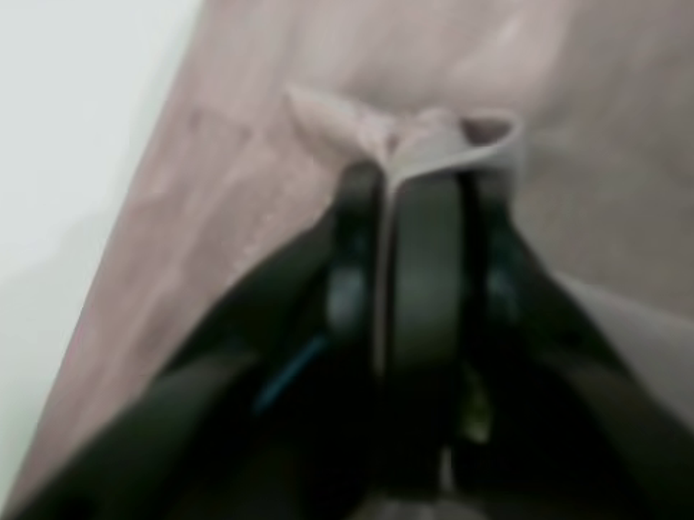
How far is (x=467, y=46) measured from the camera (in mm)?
147

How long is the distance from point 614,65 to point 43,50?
0.346 feet

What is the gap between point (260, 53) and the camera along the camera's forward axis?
0.150 metres

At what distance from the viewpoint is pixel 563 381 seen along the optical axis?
3.03 inches

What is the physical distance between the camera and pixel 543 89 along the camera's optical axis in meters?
0.144

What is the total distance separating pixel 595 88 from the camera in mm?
145

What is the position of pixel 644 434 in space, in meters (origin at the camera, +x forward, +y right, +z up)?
(0.069, 0.027, -0.016)

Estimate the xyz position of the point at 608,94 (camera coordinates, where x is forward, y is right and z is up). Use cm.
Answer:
(14.5, 5.0, 3.2)

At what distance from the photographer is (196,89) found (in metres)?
0.149

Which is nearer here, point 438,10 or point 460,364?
point 460,364

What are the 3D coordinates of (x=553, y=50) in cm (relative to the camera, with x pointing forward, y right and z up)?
(14.5, 3.9, 4.0)

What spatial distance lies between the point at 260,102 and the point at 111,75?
0.028 meters

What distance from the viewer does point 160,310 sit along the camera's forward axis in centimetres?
14.7

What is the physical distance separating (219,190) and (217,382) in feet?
0.239

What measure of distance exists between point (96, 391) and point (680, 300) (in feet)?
0.364

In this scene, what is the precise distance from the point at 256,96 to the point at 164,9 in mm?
24

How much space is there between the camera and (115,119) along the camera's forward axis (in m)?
0.149

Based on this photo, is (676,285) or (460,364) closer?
(460,364)

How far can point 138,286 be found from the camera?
0.486ft

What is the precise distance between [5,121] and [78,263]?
0.028 meters
